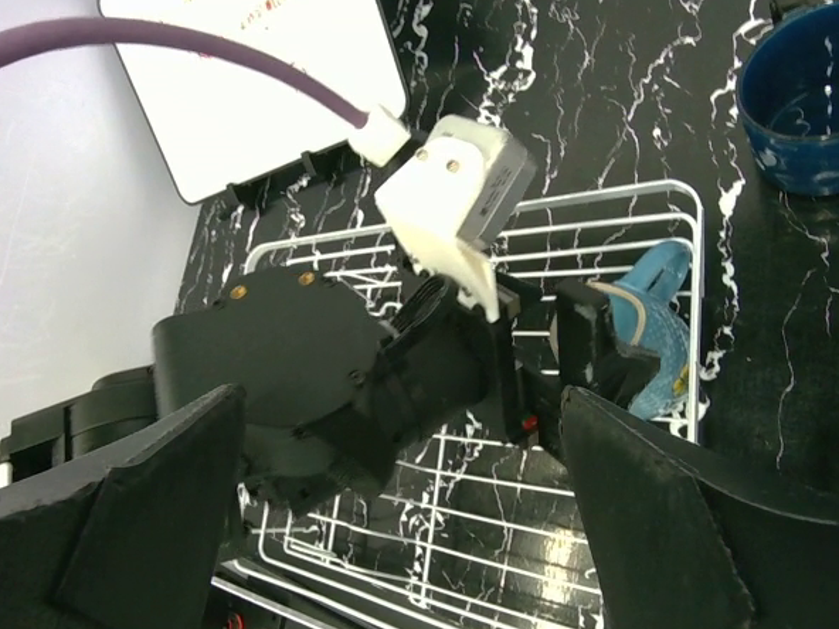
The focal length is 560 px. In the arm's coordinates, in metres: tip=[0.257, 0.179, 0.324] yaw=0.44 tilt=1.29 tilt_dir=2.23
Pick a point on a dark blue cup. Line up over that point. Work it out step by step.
Dark blue cup: at (794, 91)
Where the gripper would land: (675, 474)
Error right in the image: about 0.121 m
Error up in the image: about 0.239 m
Image right, in the arm's axes = (cos(yaw), sin(yaw)) = (cos(0.44), sin(0.44)) = (0.905, 0.426)
Image up, in the arm's axes = (-sin(yaw), cos(yaw)) = (-0.426, 0.905)
Move = error right * image right + error up * image up = 0.121 * (0.905, 0.426) + 0.239 * (-0.426, 0.905) = (0.008, 0.268) m
New position = tip + move = (0.257, 0.179) + (0.008, 0.268) = (0.265, 0.447) m
Length of the move = sqrt(0.008^2 + 0.268^2) = 0.268 m
Lined up before moving (within 0.02 m)? 0.268 >= 0.02, so no
